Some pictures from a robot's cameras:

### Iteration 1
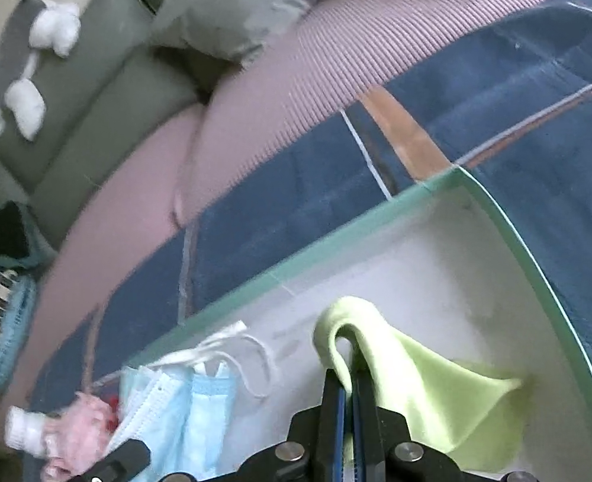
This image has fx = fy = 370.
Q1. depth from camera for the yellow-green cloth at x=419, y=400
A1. 0.121 m


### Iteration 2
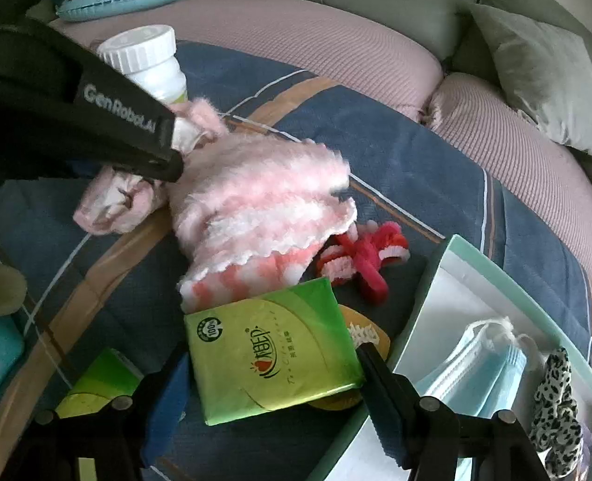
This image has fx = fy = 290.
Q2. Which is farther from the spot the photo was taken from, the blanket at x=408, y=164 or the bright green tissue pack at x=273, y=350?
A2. the blanket

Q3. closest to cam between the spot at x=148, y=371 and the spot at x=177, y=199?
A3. the spot at x=148, y=371

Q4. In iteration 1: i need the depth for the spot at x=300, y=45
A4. 0.484 m

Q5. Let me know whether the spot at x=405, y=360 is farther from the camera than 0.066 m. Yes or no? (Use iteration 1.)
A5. yes

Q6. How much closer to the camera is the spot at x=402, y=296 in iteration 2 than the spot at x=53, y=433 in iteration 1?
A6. 0.126 m

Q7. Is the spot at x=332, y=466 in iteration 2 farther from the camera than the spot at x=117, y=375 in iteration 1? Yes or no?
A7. no

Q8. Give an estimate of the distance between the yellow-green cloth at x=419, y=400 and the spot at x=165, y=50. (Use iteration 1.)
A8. 0.963 m

